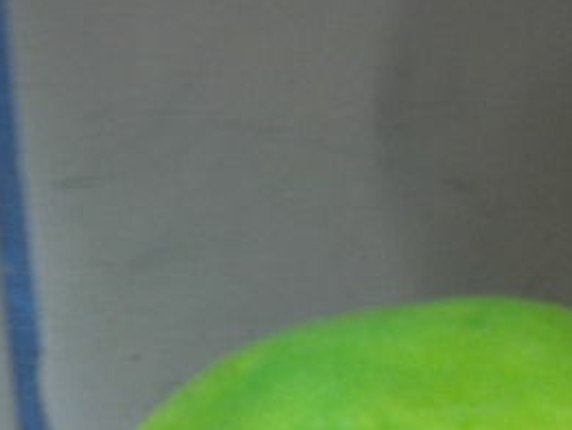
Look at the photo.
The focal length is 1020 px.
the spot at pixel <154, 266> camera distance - 0.301m
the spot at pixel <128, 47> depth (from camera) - 0.288m
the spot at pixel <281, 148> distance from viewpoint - 0.292m
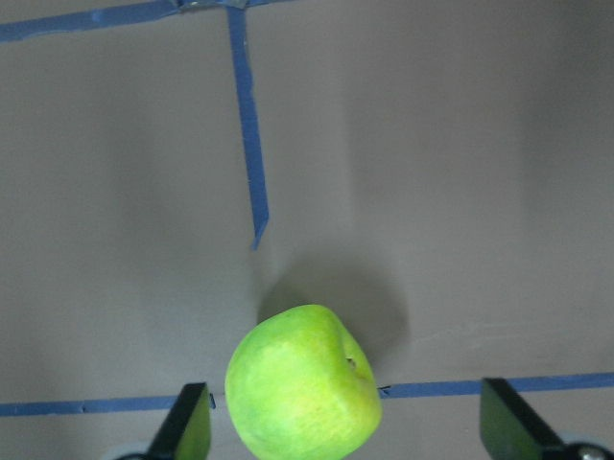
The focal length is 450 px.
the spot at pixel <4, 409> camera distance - 0.307m
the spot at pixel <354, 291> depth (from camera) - 0.269m
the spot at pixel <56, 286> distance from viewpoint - 0.282m
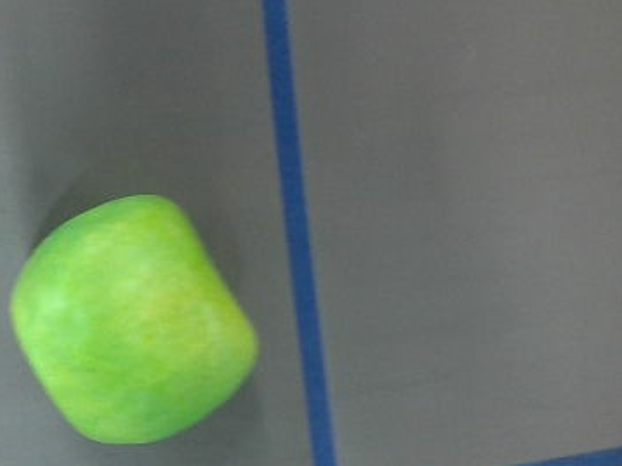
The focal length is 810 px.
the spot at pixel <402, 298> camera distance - 0.347m
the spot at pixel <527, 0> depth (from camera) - 0.346m
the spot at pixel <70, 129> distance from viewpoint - 0.301m
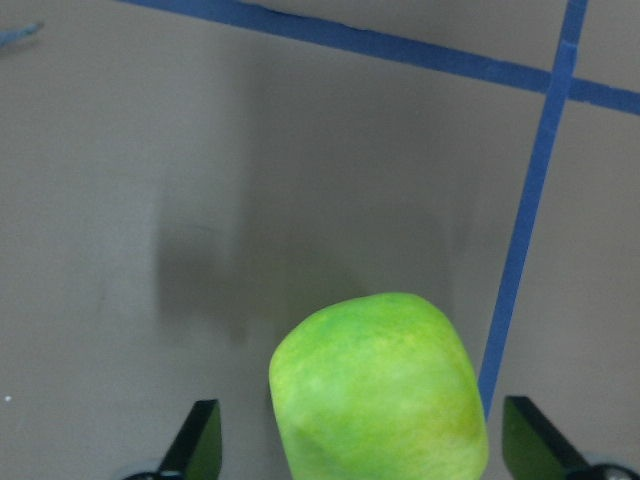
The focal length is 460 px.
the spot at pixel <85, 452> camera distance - 0.200m
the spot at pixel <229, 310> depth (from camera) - 0.200m
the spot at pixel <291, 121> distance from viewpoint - 0.189m
